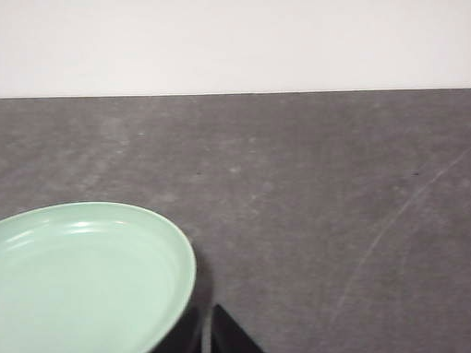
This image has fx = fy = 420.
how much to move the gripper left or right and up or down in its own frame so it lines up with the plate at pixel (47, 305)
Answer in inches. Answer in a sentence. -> The sideways and vertical offset from the gripper's axis to the plate at pixel (47, 305) is 4.4 in to the left and 3.6 in down.
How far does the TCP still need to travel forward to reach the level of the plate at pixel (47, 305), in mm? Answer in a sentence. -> Only counting the approach direction, the plate at pixel (47, 305) is forward of the fingertip plane by 150 mm.
